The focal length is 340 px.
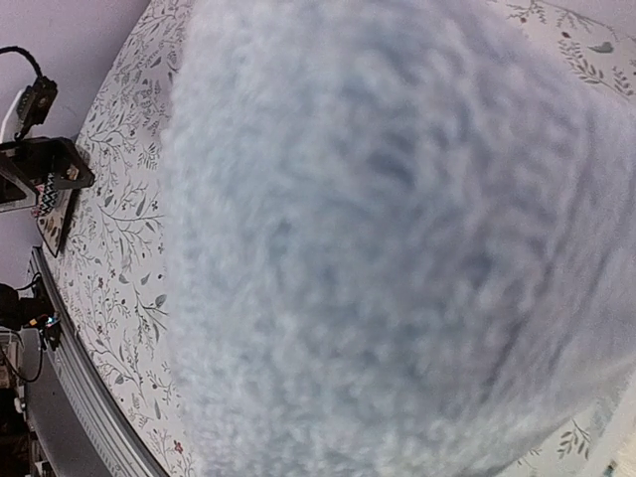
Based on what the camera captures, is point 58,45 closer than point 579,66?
No

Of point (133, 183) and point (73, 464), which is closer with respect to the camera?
point (133, 183)

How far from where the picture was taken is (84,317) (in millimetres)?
489

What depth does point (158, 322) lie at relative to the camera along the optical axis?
38.9cm

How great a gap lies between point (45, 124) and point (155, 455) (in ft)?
2.426

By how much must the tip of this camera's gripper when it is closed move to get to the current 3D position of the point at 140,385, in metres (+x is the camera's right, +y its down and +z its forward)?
(-0.252, 0.156, 0.304)

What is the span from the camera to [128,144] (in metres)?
0.483

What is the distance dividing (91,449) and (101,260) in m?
0.379

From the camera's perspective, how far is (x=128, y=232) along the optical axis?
44.5 centimetres

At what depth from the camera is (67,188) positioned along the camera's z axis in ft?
1.109

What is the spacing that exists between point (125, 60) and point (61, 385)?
0.702 m

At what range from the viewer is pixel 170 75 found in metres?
0.459

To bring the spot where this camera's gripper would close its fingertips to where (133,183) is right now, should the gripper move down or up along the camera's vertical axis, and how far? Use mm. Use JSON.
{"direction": "up", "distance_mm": 132}

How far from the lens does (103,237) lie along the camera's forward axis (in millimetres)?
481

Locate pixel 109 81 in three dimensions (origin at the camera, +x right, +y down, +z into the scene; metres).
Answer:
(-0.448, -0.329, 0.577)

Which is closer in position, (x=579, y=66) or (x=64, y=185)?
(x=579, y=66)

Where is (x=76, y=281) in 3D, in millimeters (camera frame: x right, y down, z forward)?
(-456, 86, 518)

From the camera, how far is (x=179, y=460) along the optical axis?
1.152 feet

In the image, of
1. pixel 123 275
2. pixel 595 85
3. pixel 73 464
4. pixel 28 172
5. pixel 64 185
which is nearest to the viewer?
pixel 595 85

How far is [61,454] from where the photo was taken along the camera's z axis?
537 millimetres

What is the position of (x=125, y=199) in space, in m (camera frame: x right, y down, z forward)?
(-0.297, -0.056, 0.460)

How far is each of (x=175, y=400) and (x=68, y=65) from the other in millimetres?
747

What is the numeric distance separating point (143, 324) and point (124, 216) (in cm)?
16.9

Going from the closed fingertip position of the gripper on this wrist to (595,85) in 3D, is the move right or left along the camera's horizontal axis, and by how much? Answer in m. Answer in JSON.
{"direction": "right", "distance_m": 0.236}

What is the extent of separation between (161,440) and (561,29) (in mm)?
664

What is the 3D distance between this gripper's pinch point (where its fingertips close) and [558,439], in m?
0.234

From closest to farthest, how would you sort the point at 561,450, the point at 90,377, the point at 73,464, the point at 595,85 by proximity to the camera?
the point at 561,450 < the point at 595,85 < the point at 90,377 < the point at 73,464
